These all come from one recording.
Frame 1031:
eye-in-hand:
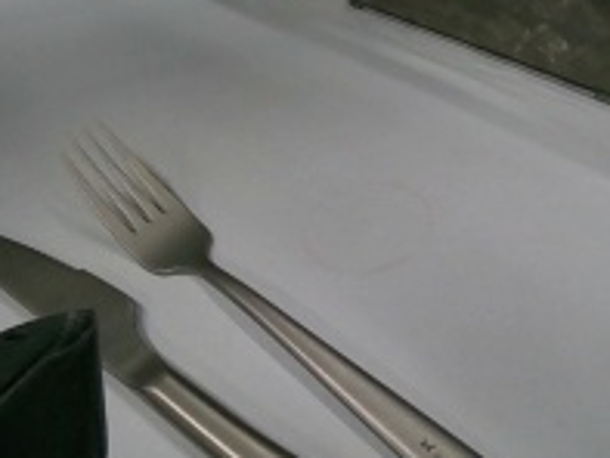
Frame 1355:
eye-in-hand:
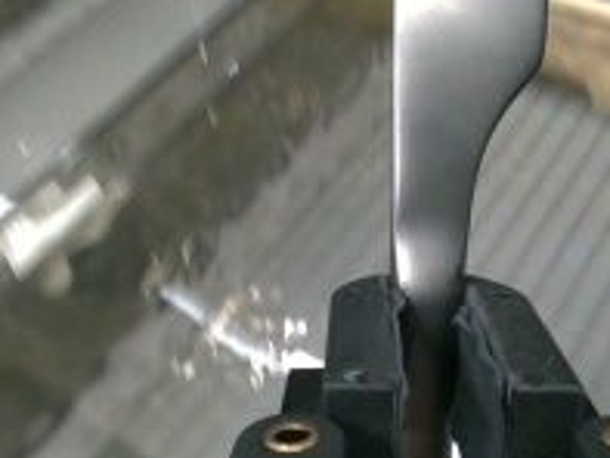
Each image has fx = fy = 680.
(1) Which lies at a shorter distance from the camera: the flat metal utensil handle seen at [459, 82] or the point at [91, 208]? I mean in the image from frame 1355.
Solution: the flat metal utensil handle seen at [459, 82]
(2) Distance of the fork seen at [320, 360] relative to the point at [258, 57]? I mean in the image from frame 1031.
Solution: around 16.1 cm
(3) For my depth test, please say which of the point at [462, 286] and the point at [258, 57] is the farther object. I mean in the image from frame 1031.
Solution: the point at [258, 57]
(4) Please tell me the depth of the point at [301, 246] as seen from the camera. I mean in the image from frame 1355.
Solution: around 24.4 cm
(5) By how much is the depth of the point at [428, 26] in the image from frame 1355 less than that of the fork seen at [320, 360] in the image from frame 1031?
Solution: 8.1 cm
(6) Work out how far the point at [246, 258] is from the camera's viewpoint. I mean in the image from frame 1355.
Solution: around 23.7 cm
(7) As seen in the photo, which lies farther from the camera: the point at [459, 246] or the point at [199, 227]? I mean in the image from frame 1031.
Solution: the point at [199, 227]
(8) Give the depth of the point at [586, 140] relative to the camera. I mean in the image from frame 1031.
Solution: around 20.5 cm
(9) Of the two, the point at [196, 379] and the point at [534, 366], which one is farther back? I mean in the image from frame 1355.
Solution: the point at [196, 379]
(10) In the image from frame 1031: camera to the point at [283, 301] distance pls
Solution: around 18.8 cm
